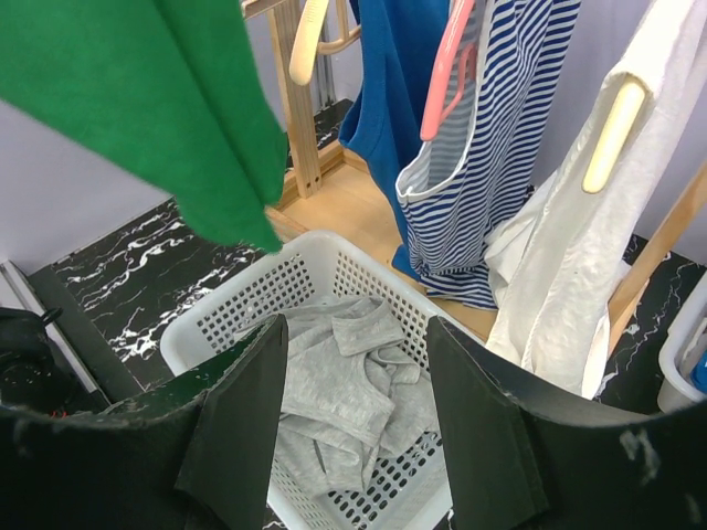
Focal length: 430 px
L/R offset to the striped cloth at pixel [462, 165]: 3.3 inches right.
L/R of the plain blue garment at pixel [401, 30] w.r.t. gripper: Right.
the grey cloth at pixel [357, 400] separation from fingertips: 13.4 inches.
end effector to the plain blue garment at pixel [401, 30] axial: 13.6 inches.
